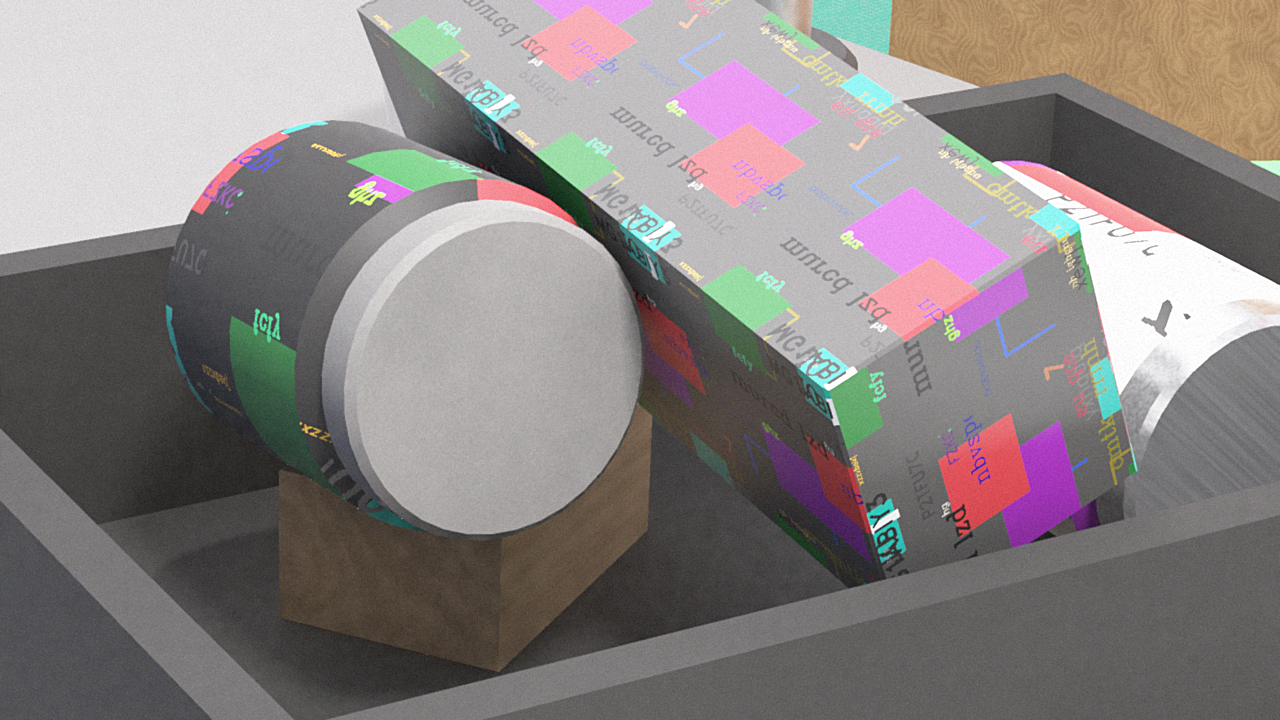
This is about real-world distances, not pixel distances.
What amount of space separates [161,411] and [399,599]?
9.7cm

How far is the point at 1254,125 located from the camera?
1.58m

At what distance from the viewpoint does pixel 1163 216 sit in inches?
38.44

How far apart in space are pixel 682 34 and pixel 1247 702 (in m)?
0.20

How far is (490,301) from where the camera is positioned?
754mm

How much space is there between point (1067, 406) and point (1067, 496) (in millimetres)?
23

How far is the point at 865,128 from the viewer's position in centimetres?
76.5

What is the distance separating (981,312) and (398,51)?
18.9cm

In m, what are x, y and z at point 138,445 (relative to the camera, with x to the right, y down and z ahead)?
(-0.127, 0.022, 0.891)

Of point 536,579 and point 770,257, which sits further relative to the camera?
point 536,579

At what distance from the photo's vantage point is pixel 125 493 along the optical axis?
0.89 m

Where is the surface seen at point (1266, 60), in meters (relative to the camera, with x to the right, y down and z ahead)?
(0.278, -0.133, 1.564)

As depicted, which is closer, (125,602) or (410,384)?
(125,602)

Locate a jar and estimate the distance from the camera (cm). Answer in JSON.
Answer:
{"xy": [406, 329], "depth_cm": 74.5}

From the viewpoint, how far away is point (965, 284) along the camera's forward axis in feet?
2.35

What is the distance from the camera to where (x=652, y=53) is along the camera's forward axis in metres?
0.81

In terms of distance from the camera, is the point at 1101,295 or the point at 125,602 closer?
the point at 125,602

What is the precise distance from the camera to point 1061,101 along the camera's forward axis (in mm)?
1007
